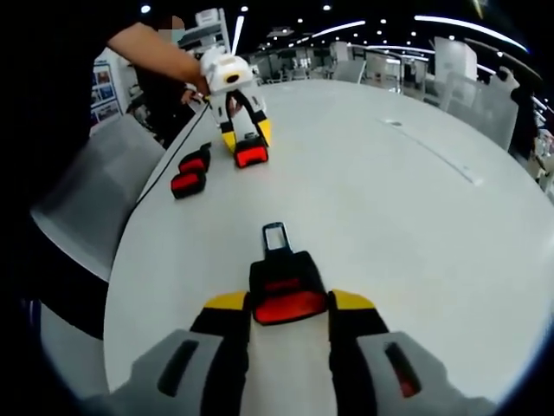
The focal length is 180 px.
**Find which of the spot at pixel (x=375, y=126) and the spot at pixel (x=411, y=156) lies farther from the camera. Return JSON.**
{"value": "spot at pixel (x=375, y=126)"}

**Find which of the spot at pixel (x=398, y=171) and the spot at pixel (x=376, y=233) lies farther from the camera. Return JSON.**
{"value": "spot at pixel (x=398, y=171)"}

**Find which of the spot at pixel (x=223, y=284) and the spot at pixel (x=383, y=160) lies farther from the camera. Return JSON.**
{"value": "spot at pixel (x=383, y=160)"}

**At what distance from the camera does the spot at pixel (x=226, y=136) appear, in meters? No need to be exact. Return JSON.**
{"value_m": 0.28}

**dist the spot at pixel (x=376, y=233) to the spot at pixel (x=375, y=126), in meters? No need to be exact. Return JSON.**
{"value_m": 0.33}

